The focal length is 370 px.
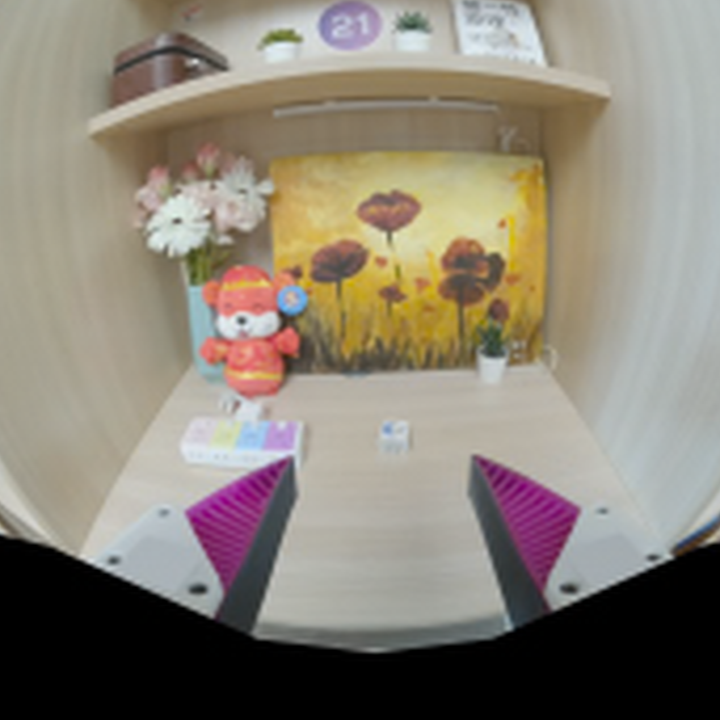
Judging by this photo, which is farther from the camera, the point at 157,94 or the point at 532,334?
the point at 532,334

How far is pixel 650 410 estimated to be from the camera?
0.347 m

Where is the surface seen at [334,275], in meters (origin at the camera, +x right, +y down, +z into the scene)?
(-0.045, -0.147, 0.636)

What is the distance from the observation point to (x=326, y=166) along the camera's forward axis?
0.570m

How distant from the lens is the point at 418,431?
558mm

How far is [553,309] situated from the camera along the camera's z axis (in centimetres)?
61.8

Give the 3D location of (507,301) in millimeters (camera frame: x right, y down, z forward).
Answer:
(271, -105, 635)

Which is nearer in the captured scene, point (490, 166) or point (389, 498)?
point (389, 498)

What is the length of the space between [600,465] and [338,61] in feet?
2.091

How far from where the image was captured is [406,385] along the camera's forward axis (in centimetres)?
66.6

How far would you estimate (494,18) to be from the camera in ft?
1.274

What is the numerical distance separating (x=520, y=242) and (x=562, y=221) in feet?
0.292

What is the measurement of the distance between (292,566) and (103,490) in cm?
31.7

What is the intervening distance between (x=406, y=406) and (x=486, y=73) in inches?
20.23

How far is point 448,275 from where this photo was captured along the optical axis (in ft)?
2.050

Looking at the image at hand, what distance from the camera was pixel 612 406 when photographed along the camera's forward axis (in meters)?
0.439

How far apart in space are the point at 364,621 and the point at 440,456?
0.264 metres

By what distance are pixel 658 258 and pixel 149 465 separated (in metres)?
0.766

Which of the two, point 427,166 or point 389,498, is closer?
point 389,498

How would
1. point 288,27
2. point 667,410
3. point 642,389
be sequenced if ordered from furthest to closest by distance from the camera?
point 288,27 > point 642,389 > point 667,410

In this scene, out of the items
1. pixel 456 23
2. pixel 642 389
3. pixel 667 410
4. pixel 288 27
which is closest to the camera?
pixel 667 410

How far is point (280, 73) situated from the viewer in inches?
12.82

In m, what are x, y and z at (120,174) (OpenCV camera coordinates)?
(-0.405, -0.290, 0.452)
